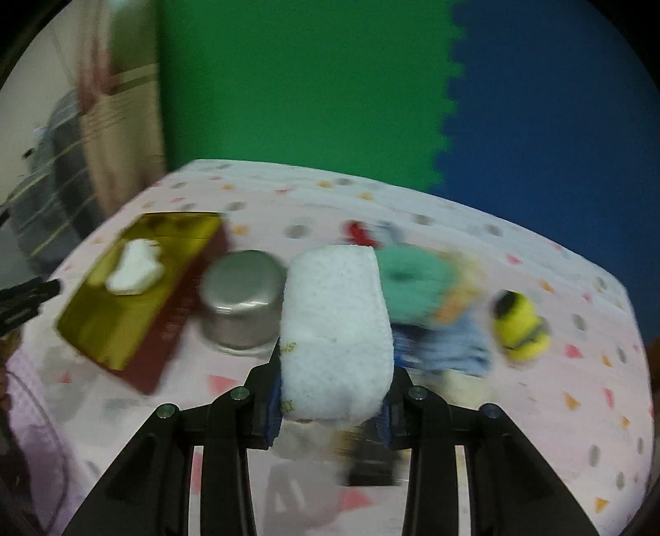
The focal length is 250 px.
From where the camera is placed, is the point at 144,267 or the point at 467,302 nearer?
the point at 467,302

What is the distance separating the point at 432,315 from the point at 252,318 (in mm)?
155

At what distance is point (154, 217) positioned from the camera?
324 millimetres

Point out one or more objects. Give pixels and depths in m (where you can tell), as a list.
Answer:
- white fluffy roll (336, 326): 0.101 m
- yellow plush toy (520, 326): 0.201 m
- blue cloth (454, 351): 0.193 m
- pink patterned tablecloth (536, 412)

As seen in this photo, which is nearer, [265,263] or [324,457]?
[324,457]

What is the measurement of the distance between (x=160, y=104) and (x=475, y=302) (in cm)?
99.5

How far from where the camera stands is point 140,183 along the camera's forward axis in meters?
0.539

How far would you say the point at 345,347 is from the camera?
0.311 feet

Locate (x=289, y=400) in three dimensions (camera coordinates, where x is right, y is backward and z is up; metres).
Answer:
(-0.014, -0.084, -0.044)

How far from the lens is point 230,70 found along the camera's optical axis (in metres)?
0.426

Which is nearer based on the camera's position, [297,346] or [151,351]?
[297,346]

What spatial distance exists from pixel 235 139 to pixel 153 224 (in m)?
0.351

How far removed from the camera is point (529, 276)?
305 millimetres

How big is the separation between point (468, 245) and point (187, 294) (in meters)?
0.388

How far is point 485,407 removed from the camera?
6.8cm

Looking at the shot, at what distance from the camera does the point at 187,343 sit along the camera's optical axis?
9.03 inches

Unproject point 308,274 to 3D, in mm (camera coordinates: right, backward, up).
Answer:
(-9, -117, 2)

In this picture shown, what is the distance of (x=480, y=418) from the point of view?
64 mm
